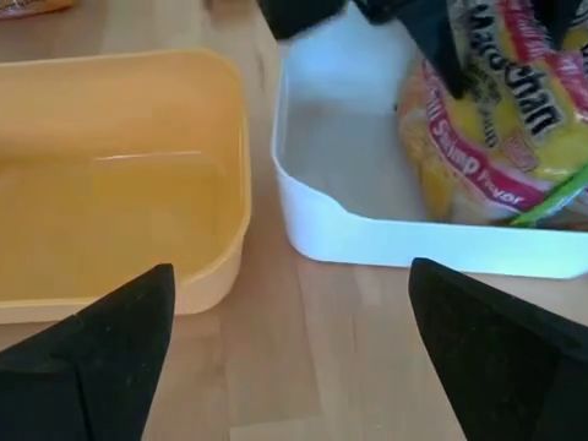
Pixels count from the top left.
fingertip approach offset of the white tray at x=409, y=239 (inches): 3
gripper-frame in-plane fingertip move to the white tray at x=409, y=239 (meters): right 0.07 and down 0.02
